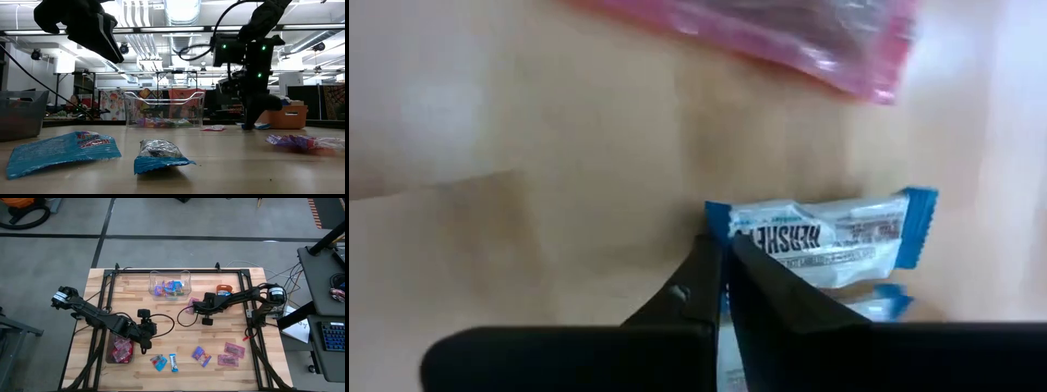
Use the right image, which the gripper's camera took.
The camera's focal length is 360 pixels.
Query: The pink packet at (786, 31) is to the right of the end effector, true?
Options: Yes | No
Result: Yes
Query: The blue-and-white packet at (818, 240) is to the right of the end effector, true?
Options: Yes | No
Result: Yes
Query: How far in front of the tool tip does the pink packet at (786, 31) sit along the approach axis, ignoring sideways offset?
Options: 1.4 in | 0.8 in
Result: 0.8 in
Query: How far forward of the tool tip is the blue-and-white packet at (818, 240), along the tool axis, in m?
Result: 0.010 m
